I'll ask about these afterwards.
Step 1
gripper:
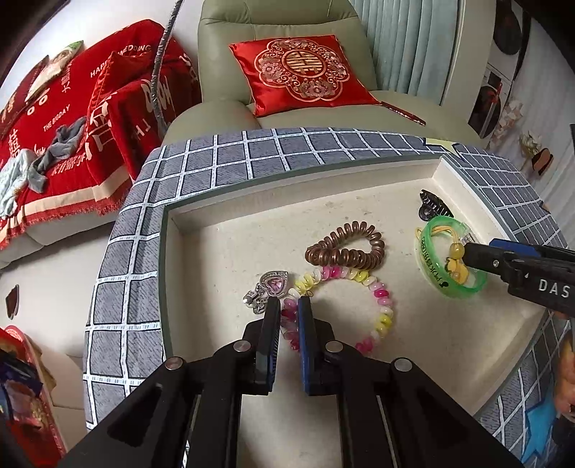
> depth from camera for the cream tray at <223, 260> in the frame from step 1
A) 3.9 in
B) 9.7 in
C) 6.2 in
C)
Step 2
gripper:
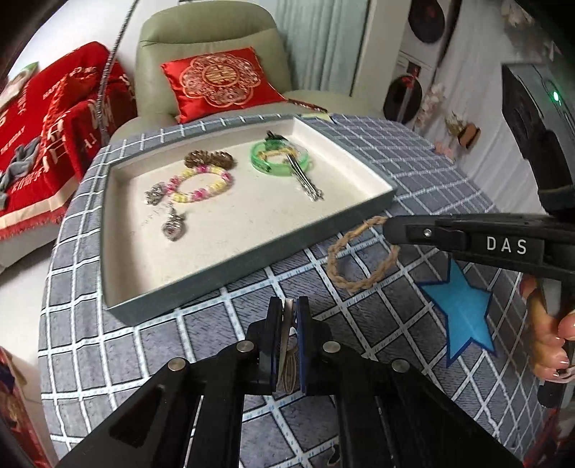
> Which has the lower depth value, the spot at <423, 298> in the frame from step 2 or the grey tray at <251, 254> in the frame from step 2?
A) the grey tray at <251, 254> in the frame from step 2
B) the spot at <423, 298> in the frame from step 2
A)
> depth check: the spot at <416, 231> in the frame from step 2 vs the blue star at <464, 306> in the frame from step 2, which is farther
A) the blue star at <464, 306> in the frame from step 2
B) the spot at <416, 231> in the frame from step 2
A)
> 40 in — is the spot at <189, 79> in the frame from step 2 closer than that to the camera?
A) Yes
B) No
A)
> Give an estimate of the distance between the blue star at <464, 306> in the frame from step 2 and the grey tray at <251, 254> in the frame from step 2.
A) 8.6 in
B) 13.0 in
A)
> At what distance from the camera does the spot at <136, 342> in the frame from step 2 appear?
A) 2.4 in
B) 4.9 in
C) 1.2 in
B)
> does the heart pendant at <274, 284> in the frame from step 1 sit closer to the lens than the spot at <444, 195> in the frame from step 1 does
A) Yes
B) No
A)
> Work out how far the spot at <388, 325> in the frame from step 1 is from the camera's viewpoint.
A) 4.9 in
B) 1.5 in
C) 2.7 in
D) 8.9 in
A)
